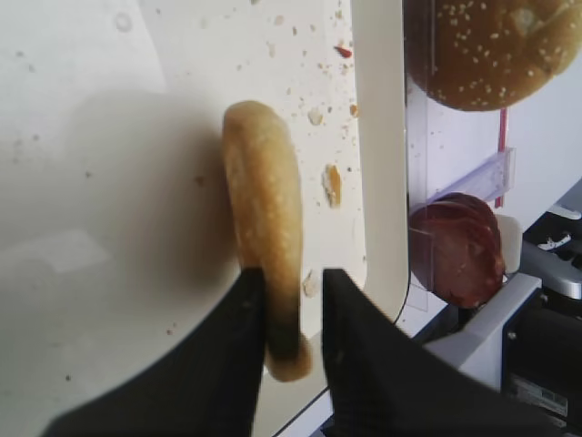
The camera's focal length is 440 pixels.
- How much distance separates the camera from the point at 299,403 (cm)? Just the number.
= 21.9
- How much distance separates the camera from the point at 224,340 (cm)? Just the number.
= 8.1
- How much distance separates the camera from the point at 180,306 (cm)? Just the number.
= 18.3
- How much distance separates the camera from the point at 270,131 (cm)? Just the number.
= 11.3
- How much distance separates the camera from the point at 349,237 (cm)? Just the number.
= 25.5
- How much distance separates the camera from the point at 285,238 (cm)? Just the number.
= 11.2
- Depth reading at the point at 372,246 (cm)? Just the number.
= 26.7
